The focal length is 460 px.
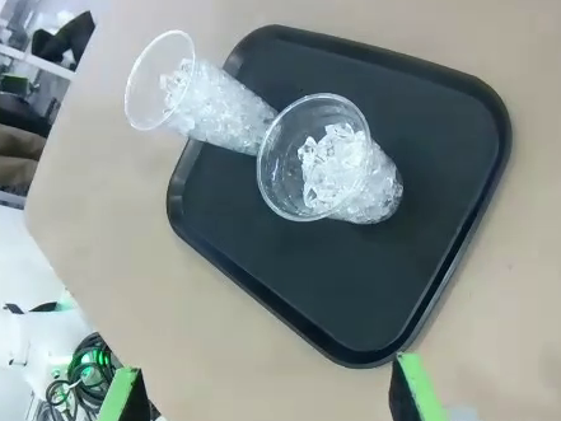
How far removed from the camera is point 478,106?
0.354m

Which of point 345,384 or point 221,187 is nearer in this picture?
point 345,384

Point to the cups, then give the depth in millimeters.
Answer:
(336, 173), 321 millimeters

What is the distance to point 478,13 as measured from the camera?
0.363 meters

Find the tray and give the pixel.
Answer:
[436,165]

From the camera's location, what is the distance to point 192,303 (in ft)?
1.778

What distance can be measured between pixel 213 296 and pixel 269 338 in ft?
0.322

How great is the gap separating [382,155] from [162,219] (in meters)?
0.351

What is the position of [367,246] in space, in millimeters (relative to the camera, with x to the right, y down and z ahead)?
(76, 31, 401)

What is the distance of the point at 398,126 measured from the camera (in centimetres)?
40.3

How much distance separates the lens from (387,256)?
0.387 m

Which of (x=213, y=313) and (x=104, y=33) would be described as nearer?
(x=213, y=313)

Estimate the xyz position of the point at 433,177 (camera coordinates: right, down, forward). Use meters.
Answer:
(0.127, -0.028, 0.372)

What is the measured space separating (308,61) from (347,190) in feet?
0.746

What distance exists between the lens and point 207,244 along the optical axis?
20.80 inches

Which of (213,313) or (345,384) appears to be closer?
(345,384)

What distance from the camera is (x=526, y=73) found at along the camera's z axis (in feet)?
1.077

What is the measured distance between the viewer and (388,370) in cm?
36.4

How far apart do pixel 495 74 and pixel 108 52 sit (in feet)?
2.237
